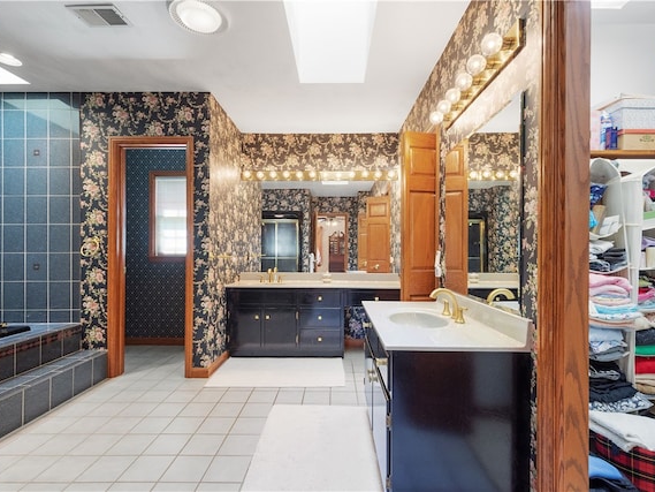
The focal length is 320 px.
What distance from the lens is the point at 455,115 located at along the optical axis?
2069mm

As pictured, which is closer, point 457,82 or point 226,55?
point 457,82

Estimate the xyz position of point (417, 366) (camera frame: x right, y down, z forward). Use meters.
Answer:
(0.37, 0.50, 1.33)

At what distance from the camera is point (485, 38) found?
4.92ft

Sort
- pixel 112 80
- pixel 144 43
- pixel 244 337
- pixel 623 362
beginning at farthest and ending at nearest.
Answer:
pixel 244 337 → pixel 112 80 → pixel 144 43 → pixel 623 362

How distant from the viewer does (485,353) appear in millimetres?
1334

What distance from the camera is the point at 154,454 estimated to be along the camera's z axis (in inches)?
75.1

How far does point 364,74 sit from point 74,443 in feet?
10.8

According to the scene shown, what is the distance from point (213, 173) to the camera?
121 inches

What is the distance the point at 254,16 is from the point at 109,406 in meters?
2.95

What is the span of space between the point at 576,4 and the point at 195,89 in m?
2.85

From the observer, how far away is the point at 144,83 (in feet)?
9.48

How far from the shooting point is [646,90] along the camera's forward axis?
206cm

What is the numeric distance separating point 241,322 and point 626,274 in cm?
317

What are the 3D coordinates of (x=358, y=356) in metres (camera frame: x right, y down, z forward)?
(0.34, 1.21, 3.54)

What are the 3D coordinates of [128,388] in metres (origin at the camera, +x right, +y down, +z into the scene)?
(-1.70, 1.22, 2.80)

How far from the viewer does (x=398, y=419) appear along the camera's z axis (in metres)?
1.32

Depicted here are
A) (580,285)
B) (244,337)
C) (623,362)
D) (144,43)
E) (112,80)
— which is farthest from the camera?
(244,337)

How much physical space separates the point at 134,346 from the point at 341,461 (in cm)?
328

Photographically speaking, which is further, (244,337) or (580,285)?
(244,337)

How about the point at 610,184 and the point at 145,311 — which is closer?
the point at 610,184

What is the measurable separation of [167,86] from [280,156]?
136 centimetres

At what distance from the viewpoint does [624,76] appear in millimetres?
2060
